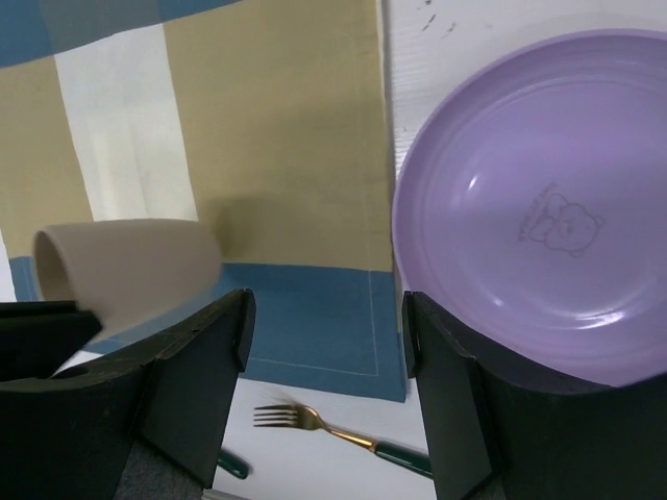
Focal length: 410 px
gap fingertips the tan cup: 16.2 cm.
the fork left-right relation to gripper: Left.
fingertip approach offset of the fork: 3.8 cm.
